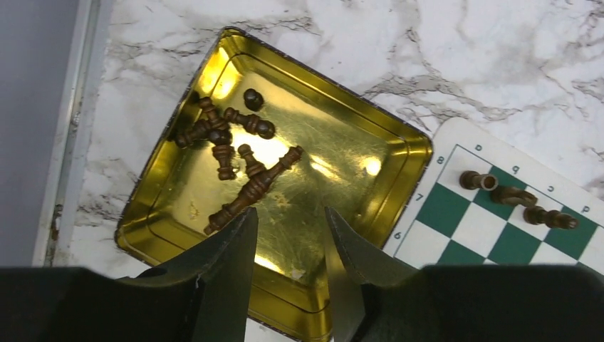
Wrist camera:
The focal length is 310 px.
- Is the dark brown pawn located at <254, 167> within a radius of 17 cm around the gripper fingertips?
- Yes.
- Tell me how much farther the gripper must advance to line up with the gold tin located at <357, 172>.
- 8.7 cm.
- Tell me how much farther the gripper must advance to line up with the green-and-white chessboard located at <456, 228>.
- 5.4 cm.
- How far to the side of the end effector does the gold tin located at <357, 172> lie?
- 5.3 cm to the right.
- You're trying to reach the green-and-white chessboard located at <456, 228>. Move left or right?
- Right.
